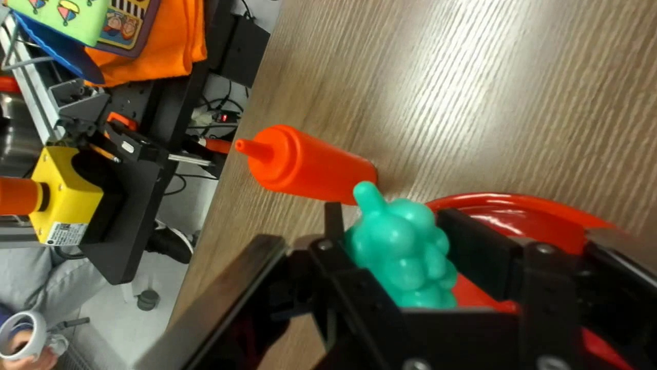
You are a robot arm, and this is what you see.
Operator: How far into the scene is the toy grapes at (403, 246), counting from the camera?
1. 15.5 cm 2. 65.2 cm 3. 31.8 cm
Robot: 1
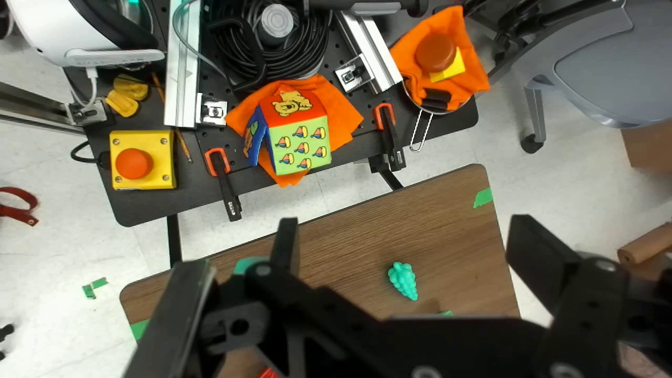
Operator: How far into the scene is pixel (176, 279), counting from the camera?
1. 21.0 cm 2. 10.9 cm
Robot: 2
